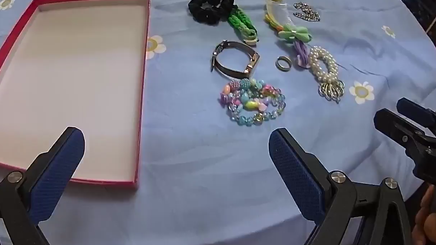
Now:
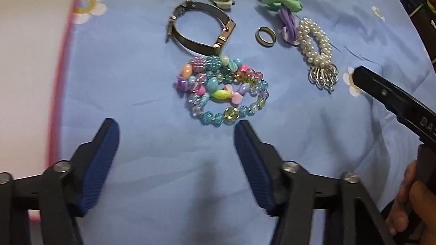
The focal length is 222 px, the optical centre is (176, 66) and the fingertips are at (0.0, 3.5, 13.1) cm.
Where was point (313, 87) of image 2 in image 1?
[322, 99]
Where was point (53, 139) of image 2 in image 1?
[139, 136]
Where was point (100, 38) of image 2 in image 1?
[163, 69]
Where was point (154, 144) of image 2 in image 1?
[205, 138]
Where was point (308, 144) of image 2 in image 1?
[318, 140]
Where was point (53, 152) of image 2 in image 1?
[139, 142]
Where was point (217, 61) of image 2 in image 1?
[247, 82]
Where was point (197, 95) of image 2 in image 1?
[234, 105]
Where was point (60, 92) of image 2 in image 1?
[141, 105]
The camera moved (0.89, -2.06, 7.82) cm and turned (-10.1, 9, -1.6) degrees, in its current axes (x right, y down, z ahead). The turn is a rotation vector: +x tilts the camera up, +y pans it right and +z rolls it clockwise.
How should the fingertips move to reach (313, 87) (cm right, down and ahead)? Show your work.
Same point in image 1: (322, 99)
Lens distortion: too large to triangulate
Depth by eye ≈ 20.0 cm
Right of the camera ≈ 14.4 cm
Down from the camera ≈ 2.2 cm
From the fingertips = (right, down, depth) - fingertips = (14.4, 2.2, 20.0) - (0.0, 3.5, 13.1) = (14.4, -1.3, 6.9) cm
If I closed now, would that point be between the fingertips? no
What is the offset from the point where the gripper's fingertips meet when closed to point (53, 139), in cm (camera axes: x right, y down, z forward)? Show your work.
Same point in image 1: (139, 136)
Lens distortion: too large to triangulate
Depth by eye ≈ 11.7 cm
Right of the camera ≈ -7.6 cm
Down from the camera ≈ 4.5 cm
From the fingertips = (right, down, depth) - fingertips = (-7.6, 4.5, 11.7) - (0.0, 3.5, 13.1) = (-7.6, 1.0, -1.4) cm
If I closed now, would that point be between the fingertips? no
